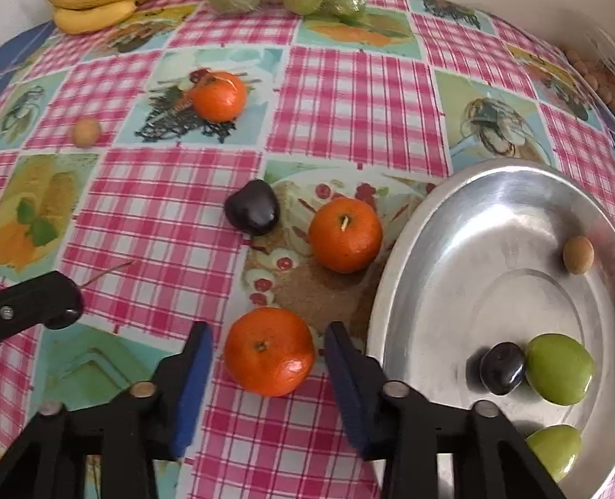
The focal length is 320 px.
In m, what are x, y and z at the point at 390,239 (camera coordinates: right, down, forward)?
(0.047, -0.005, 0.175)

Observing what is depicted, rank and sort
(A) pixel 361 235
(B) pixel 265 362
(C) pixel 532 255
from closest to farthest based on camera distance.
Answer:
(B) pixel 265 362 < (A) pixel 361 235 < (C) pixel 532 255

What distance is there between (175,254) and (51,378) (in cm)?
11.6

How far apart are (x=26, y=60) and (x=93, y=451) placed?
0.550 m

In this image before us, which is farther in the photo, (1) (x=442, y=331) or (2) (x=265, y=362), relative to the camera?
(1) (x=442, y=331)

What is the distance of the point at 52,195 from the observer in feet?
0.602

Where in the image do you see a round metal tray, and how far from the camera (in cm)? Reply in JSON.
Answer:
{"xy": [500, 230], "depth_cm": 17.7}

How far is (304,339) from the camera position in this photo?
0.418 feet

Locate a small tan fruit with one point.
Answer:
(578,255)

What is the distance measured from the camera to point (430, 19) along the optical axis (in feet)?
0.908

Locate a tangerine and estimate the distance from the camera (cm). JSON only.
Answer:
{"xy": [270, 351], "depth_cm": 12.0}

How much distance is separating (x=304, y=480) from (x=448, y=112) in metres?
0.260

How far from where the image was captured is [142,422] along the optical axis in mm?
61

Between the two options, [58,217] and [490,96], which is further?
[490,96]

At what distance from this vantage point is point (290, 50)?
235 millimetres

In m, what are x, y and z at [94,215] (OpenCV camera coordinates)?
(-0.142, -0.023, 0.178)

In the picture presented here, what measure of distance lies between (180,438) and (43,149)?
11.09 inches

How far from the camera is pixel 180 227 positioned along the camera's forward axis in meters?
0.175

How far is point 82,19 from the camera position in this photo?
25.7 centimetres

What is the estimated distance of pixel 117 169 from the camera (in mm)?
191

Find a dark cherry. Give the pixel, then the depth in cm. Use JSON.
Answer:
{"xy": [503, 368], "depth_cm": 13.0}
